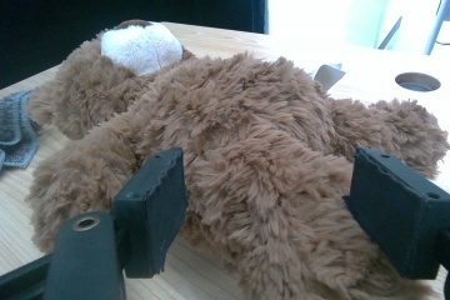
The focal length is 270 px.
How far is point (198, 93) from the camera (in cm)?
13.9
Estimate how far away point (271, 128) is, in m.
0.13
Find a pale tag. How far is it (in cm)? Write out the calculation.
Location: (326, 75)
Edge pixels: (320, 66), (336, 83)
Span in pixels = sqrt((336 - 320)^2 + (83 - 66)^2) = 23 px
Actual span: about 2.2 cm
Distance = focal length * actual span / span in pixels = 270 * 2.2 / 23 = 25.8 cm
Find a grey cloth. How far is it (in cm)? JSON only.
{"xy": [4, 141], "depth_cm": 28.8}
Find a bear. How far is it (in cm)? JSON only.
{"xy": [249, 136], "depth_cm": 12.5}
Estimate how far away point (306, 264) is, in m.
0.09
